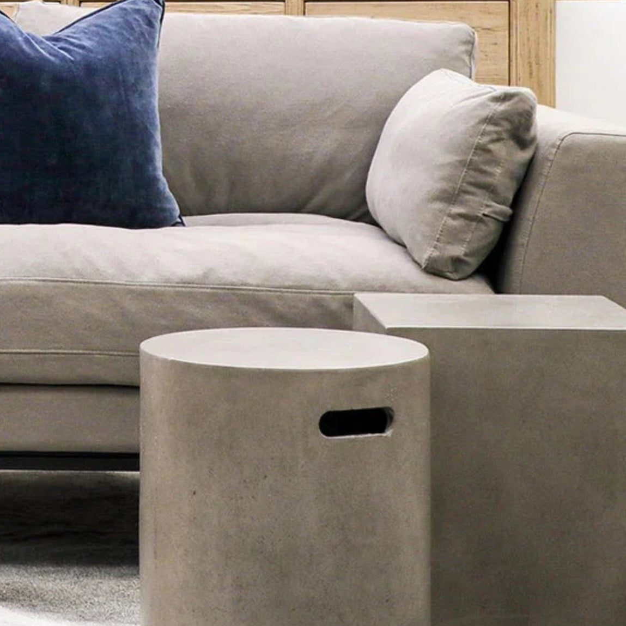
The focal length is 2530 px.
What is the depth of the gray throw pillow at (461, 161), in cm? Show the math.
Edge pixels: (497, 86), (427, 273)
Physical size ≈ 32.0 cm
Apparent size = sqrt((497 - 427)^2 + (273 - 86)^2) = 200 px
Depth = focal length * physical size / apparent size = 2530 * 32.0 / 200 = 404.8 cm
